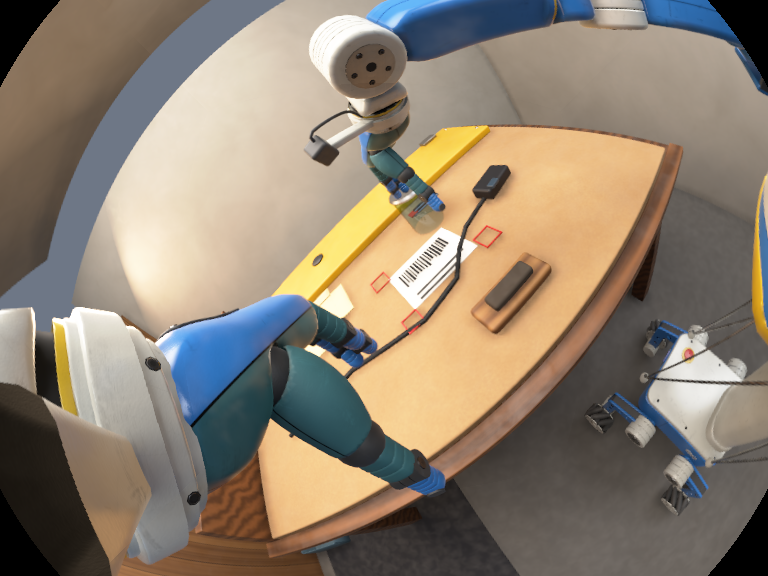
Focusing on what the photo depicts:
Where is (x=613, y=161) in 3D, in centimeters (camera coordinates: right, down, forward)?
(54.9, -30.3, 39.9)

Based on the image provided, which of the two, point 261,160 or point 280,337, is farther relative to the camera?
point 261,160

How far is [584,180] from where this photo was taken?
43.9cm

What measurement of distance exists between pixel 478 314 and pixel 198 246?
4.749 feet

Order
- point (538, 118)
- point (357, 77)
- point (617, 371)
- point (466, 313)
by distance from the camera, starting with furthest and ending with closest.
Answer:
point (538, 118)
point (617, 371)
point (466, 313)
point (357, 77)

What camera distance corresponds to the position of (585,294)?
1.097 ft

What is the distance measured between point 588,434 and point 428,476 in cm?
103.5

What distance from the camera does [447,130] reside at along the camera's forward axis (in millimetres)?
1007

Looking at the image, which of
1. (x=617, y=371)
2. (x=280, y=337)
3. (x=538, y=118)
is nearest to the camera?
(x=280, y=337)

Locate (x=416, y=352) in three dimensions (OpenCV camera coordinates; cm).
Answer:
(6.3, 12.6, 49.7)

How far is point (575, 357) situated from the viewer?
12.31 inches

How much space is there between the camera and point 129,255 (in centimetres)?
100.5

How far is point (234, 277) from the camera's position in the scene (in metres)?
1.359

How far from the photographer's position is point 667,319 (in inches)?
24.28

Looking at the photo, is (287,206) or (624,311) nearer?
(624,311)

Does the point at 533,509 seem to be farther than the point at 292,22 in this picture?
No

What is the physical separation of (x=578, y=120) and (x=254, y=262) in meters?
2.225

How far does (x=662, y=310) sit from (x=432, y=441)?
3.773ft

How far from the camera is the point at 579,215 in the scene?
1.348 feet

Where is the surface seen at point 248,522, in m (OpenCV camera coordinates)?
(-0.325, 0.563, 0.384)

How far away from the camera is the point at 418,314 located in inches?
21.74

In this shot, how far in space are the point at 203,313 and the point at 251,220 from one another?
2.220 feet

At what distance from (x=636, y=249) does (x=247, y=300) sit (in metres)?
1.731
